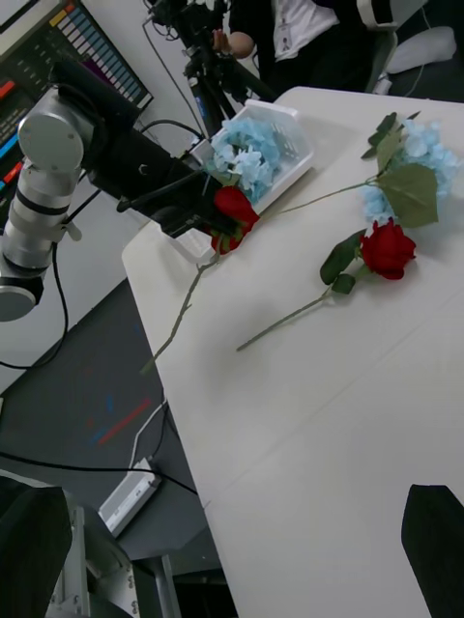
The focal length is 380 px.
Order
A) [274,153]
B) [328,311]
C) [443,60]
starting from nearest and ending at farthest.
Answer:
1. [328,311]
2. [274,153]
3. [443,60]

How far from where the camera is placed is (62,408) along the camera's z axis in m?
2.32

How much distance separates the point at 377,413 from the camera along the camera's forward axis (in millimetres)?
442

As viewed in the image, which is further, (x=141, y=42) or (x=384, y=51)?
(x=141, y=42)

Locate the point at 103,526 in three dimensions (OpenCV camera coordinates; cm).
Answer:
(-18.1, 31.9, 55.3)

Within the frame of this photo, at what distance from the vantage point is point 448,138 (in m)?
0.62

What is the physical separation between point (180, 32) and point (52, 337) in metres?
2.32

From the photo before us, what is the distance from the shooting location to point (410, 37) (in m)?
2.23

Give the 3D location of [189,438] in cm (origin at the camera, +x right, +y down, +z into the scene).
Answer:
(-5.8, 20.2, 59.5)

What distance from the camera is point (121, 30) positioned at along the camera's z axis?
6.515ft

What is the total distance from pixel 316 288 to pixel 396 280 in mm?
125

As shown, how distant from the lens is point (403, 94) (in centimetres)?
208.5

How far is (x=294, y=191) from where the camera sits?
2.639 ft

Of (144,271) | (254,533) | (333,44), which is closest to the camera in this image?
(254,533)

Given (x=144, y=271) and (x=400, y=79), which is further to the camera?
(x=400, y=79)

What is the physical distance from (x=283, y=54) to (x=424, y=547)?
1726 mm

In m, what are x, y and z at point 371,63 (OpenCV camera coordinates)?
(0.571, -0.978, 1.485)

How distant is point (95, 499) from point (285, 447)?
1.57 m

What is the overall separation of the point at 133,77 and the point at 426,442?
2.27 meters

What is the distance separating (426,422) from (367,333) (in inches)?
5.49

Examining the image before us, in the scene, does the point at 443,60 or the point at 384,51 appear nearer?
the point at 384,51

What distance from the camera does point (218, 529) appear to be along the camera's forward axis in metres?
0.48

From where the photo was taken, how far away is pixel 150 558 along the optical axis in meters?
0.68
